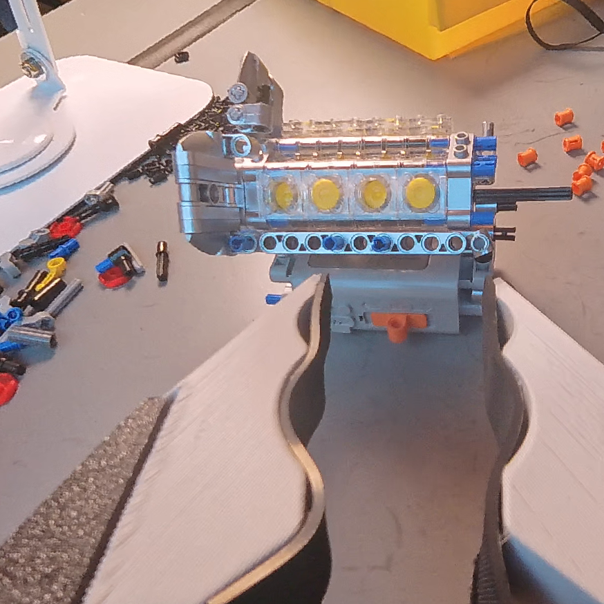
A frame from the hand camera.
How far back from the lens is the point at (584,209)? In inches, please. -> Around 9.8 inches
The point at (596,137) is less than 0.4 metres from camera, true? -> Yep
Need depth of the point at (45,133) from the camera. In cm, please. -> Around 38.6 centimetres
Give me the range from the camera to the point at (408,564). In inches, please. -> Around 6.5 inches
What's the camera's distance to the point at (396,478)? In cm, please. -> Around 18.5 centimetres
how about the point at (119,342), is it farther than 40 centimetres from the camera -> Nope
